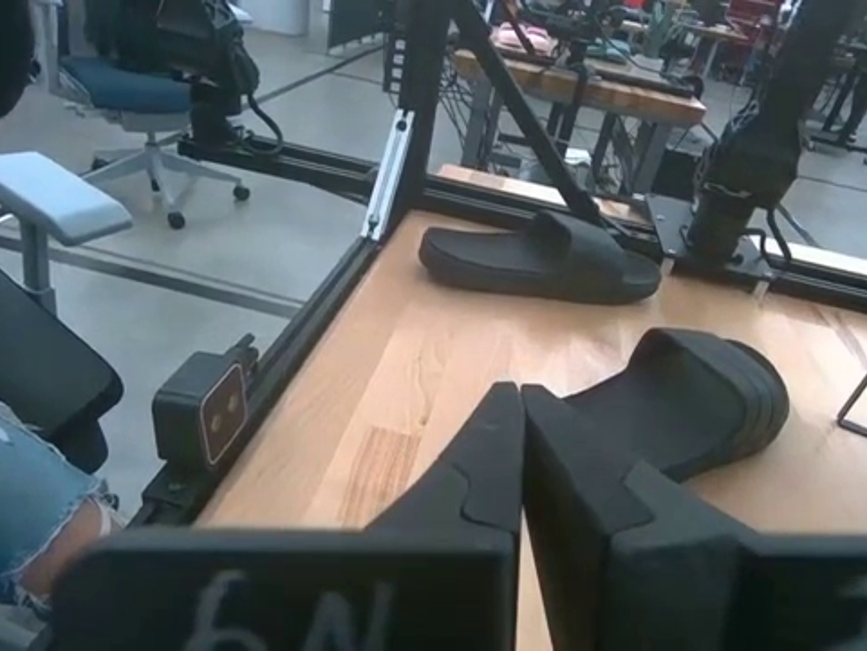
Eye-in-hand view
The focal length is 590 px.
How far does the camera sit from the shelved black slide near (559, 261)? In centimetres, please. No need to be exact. 54 centimetres.
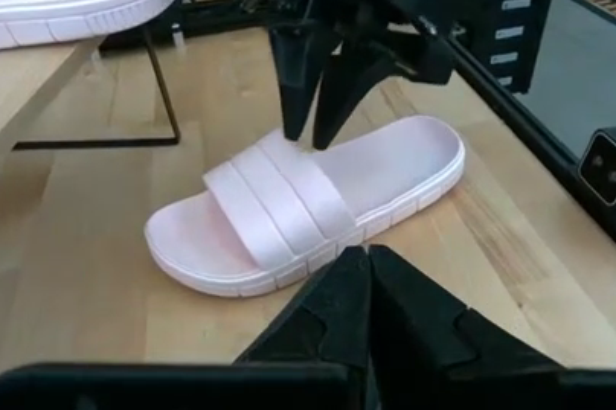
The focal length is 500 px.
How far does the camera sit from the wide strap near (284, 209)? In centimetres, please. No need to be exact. 33 centimetres.
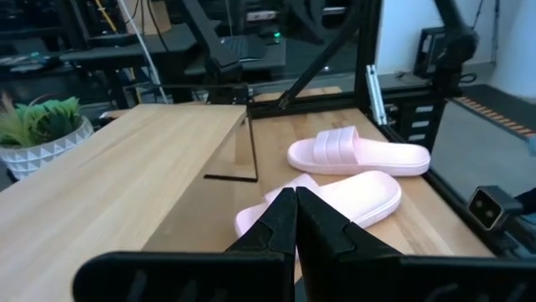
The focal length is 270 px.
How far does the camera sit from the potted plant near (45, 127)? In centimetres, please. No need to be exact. 43 centimetres.
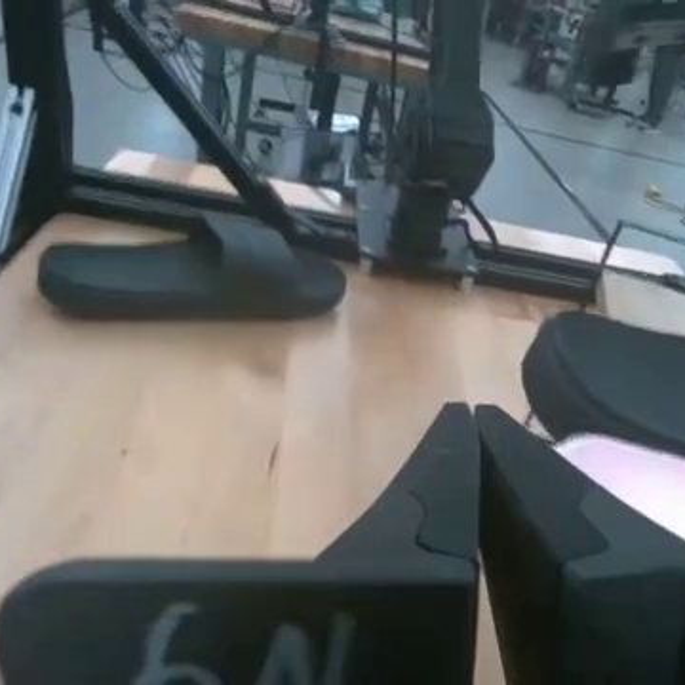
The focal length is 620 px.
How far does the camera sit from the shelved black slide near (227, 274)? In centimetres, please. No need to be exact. 48 centimetres.
